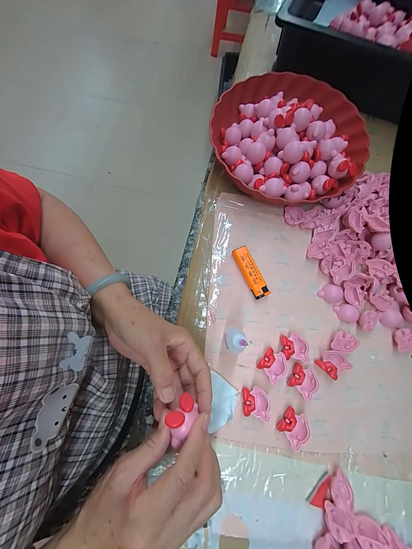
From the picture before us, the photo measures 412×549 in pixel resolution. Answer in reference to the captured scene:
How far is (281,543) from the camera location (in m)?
0.236

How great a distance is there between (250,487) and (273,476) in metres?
0.030

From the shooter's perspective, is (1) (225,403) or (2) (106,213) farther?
(2) (106,213)

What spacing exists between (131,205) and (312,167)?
1.181 metres

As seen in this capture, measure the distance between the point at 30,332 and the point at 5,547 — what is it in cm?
14.7

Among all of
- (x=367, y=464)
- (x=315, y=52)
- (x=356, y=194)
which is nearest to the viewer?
(x=367, y=464)

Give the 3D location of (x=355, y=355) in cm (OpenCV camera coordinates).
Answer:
(20.8, 11.2, 29.4)

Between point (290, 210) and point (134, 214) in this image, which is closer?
point (290, 210)

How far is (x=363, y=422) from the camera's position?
0.272 meters

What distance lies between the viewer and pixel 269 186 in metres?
0.305

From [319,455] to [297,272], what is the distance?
0.233 m

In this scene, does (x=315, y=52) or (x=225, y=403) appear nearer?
(x=225, y=403)

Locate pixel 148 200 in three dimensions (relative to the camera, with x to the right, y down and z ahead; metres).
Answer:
(-0.351, -0.456, 1.274)

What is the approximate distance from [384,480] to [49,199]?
0.566 meters

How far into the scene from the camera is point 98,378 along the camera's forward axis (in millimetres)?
241

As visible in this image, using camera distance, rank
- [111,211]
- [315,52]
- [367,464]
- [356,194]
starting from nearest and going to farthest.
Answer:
[367,464], [356,194], [315,52], [111,211]

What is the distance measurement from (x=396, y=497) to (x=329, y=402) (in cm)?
11.8

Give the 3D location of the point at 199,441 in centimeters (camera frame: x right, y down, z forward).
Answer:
(-0.6, 14.2, 17.8)

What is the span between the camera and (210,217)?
33.9 centimetres

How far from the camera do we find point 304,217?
328 mm

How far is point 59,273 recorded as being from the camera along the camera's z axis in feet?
0.655

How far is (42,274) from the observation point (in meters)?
0.186

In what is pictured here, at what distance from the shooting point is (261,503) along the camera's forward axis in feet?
0.798
